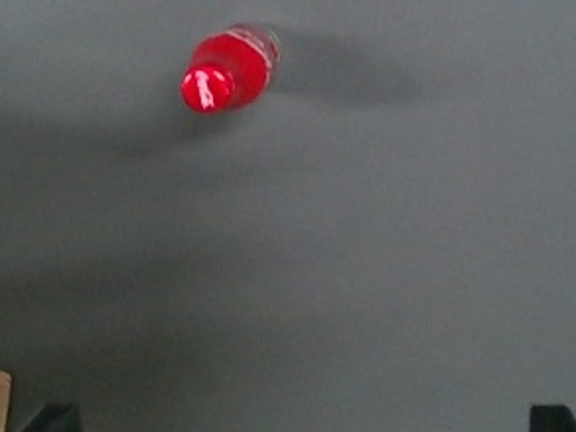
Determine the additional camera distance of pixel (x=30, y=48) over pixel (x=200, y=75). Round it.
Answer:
19 cm.
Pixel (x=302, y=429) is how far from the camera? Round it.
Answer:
71 cm.
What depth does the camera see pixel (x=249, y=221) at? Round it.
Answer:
65 cm.
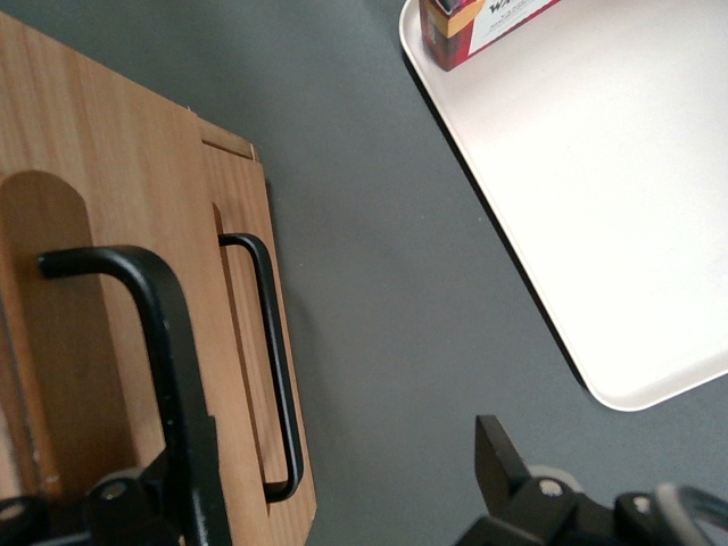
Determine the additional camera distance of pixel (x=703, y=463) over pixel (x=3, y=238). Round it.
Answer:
25 cm.
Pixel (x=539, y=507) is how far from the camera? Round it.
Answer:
9 cm.
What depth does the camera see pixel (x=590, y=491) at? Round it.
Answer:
38 cm.
